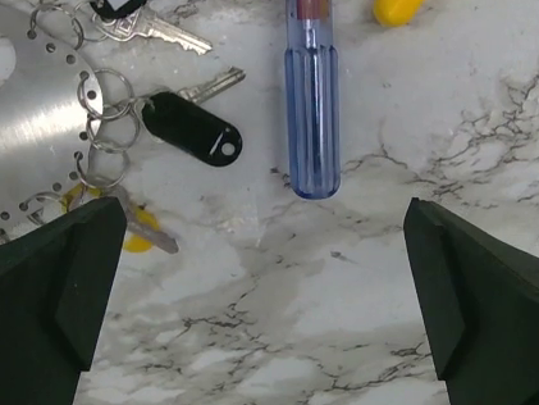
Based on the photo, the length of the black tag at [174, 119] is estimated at 4.7 centimetres.
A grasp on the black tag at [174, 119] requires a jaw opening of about 2.1 centimetres.
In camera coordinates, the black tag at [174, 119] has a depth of 22.9 centimetres.
